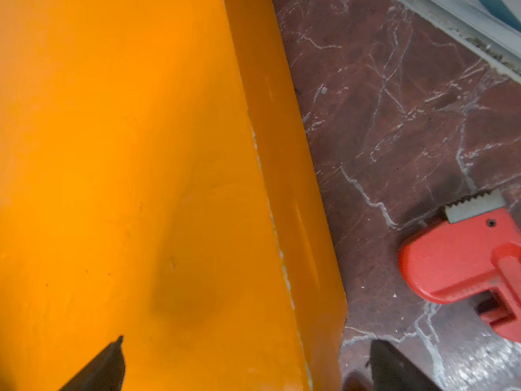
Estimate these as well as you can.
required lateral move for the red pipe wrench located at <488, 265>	right
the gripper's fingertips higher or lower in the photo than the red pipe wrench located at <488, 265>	lower
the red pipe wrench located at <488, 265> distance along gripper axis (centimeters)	5.0
